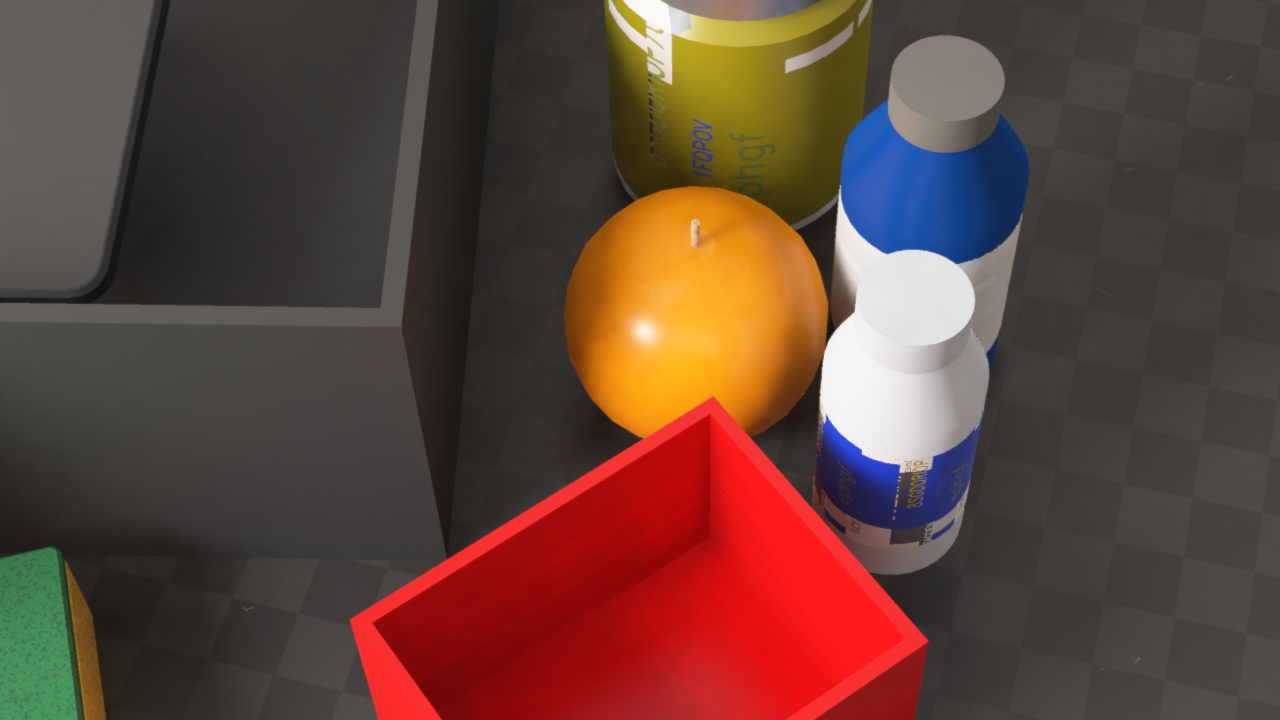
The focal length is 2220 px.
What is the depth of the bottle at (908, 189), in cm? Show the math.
Physical size ≈ 5.0 cm
Endpoints: (841, 178), (1022, 210)
Size in the image = √((1022 − 841)² + (210 − 178)²) = 184 px
Distance = focal length × physical size ÷ size in the image = 2220 × 5.0 ÷ 184 = 60.3 cm
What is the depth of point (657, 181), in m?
0.694
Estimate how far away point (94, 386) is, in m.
0.578
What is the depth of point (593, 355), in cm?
63.1
